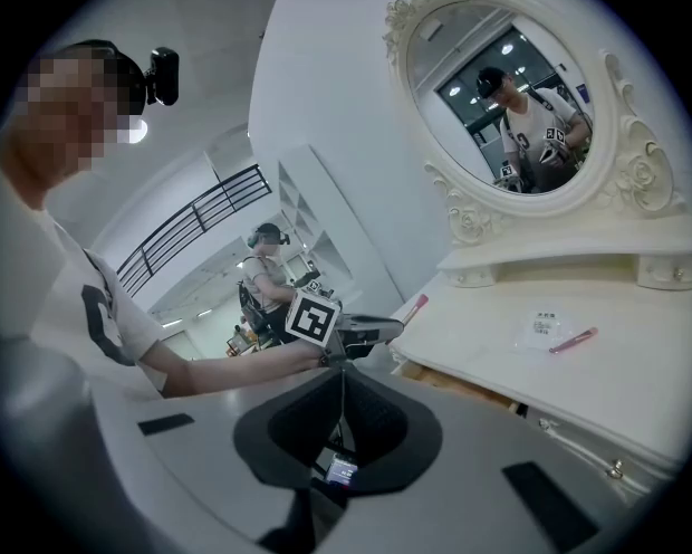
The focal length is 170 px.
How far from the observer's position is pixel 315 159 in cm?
108.6

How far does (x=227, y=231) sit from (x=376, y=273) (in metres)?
3.047

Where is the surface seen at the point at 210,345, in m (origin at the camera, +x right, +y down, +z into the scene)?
(-3.387, 1.684, 3.344)

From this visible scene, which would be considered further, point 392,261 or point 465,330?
point 392,261

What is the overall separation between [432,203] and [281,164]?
41.59 inches

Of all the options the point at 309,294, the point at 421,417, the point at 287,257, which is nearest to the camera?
the point at 421,417

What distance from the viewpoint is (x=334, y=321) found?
236 millimetres

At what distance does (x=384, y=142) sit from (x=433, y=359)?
79.7 centimetres

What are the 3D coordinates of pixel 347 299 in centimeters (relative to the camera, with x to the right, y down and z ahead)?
(1.2, 17.0, 123.5)

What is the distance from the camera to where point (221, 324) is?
345.2 centimetres

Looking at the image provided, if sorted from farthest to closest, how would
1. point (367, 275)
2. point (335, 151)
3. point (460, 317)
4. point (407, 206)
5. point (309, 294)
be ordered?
point (367, 275) → point (335, 151) → point (407, 206) → point (460, 317) → point (309, 294)

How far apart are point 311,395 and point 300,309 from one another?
0.564ft

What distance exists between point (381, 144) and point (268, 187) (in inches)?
130.45

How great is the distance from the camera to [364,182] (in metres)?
0.874

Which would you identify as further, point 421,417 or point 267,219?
point 267,219

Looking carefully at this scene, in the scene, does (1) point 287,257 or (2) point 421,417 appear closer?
(2) point 421,417

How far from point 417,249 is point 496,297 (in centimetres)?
49.5

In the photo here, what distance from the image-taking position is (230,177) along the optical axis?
301.1 centimetres

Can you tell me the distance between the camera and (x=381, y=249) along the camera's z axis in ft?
3.680

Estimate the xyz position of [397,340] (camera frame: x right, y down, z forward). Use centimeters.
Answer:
(15.8, 19.1, 48.1)

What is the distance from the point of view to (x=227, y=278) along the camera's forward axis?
3537 millimetres

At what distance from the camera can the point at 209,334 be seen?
3.364 m

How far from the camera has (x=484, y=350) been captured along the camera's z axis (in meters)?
0.266
